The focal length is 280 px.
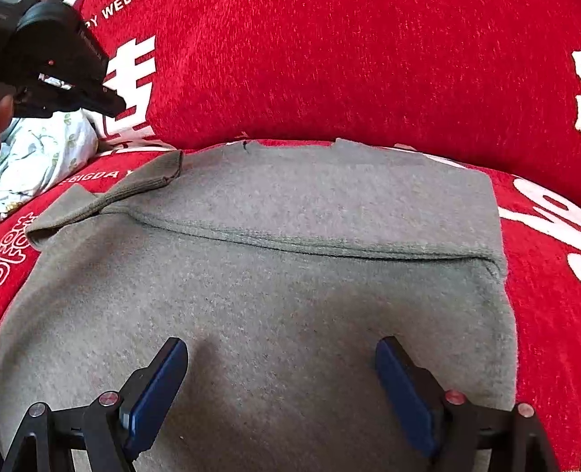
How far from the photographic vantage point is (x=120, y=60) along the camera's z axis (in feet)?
1.41

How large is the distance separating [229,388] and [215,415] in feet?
0.05

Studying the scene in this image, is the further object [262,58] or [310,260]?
[262,58]

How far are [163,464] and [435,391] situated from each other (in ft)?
0.37

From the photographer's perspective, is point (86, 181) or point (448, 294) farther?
point (86, 181)

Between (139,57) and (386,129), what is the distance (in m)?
0.48

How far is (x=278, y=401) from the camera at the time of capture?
100mm

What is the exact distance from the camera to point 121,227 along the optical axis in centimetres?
22.8

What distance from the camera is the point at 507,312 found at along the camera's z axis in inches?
4.13

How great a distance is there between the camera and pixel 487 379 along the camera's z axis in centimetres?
8.7

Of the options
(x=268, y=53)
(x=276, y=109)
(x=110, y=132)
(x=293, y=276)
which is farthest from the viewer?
(x=110, y=132)

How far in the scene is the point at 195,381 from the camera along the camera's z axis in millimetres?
110

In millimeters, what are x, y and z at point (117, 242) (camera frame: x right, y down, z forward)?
(-149, 2, 209)

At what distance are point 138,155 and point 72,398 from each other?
51.7 cm

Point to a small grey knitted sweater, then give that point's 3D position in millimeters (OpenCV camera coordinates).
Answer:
[287,276], at (-1, 23, 155)

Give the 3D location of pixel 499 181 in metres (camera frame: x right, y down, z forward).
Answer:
(0.243, -0.071, 0.253)

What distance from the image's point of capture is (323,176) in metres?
0.25

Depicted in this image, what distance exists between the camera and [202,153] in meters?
0.36
